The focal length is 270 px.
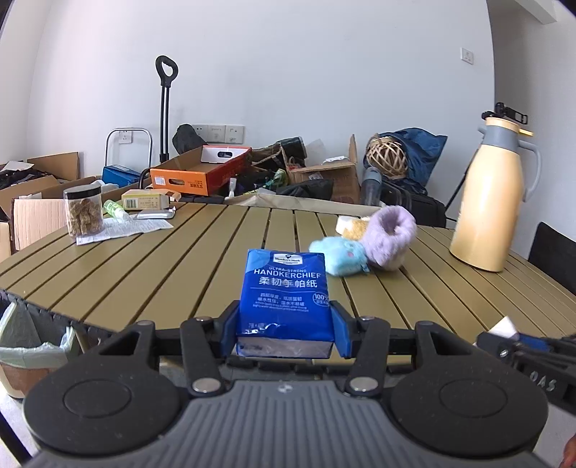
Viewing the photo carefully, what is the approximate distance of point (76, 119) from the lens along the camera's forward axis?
3.550 feet

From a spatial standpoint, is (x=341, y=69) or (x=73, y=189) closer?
(x=73, y=189)

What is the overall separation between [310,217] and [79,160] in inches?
55.64

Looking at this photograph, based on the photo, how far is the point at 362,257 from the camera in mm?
381

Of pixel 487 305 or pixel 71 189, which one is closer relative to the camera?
pixel 487 305

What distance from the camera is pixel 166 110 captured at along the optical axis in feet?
3.065

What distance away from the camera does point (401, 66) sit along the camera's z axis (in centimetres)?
105.4

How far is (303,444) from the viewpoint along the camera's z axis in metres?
0.041

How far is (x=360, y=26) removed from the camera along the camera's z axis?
98.2 cm

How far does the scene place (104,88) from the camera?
104.2cm

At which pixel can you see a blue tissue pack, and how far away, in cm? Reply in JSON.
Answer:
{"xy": [284, 299], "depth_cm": 14.3}

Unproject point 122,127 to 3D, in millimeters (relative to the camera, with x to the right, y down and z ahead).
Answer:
(-864, -592, 1134)

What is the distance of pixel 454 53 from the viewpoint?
1.005 meters

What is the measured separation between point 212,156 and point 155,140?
0.401m

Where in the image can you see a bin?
[25, 346]

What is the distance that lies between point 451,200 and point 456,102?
57.3cm

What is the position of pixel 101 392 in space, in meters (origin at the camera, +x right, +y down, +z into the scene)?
(-0.045, 0.037, 0.046)

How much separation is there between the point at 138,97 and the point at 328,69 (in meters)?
0.962

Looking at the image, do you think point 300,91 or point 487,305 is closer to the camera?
point 487,305
